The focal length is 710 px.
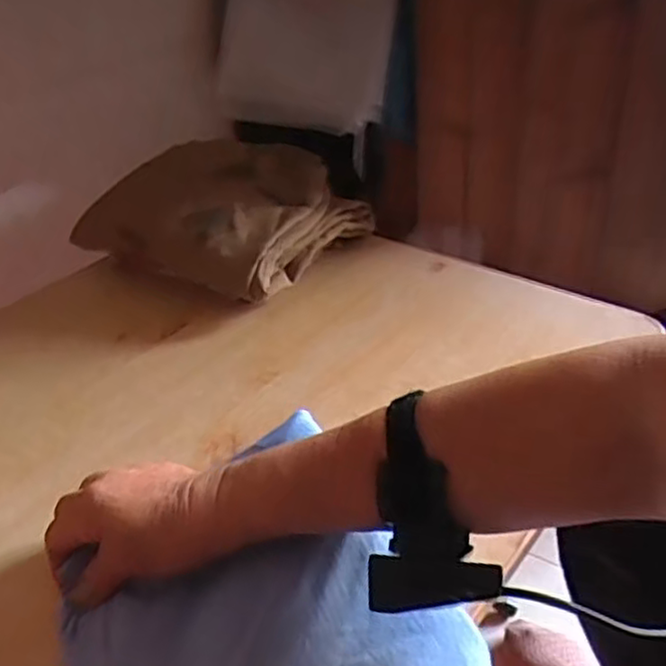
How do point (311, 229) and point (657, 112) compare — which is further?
point (657, 112)

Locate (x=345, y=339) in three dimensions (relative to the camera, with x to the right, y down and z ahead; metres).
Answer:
(0.012, 0.006, 0.673)

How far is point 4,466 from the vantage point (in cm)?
57.5

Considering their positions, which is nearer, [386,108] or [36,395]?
[36,395]

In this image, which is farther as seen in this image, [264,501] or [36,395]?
[36,395]

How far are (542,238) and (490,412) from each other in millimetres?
1288

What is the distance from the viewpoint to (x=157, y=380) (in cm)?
63.8

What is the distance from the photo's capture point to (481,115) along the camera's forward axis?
4.207 ft

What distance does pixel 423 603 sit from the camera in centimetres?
37.1

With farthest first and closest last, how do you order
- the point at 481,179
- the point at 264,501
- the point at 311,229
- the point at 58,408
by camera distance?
the point at 481,179 > the point at 311,229 > the point at 58,408 > the point at 264,501

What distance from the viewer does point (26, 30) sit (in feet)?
4.813

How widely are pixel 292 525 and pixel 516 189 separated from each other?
1.192 meters

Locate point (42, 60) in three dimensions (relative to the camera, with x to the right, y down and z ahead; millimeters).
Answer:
(-628, -589, 1532)

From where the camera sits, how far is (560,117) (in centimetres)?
125.8

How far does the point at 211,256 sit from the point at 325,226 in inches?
5.19

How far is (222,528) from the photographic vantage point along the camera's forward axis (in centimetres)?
39.0

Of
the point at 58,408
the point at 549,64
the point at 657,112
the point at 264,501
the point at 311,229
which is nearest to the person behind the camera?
the point at 264,501

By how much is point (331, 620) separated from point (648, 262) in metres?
1.444

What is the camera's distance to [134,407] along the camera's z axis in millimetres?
610

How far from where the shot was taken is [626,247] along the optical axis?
157.5cm

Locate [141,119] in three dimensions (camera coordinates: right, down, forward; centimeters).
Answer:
(-43.6, -48.7, 161.5)

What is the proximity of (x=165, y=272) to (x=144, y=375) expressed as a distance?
0.172 m

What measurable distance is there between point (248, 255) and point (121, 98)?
1075 millimetres
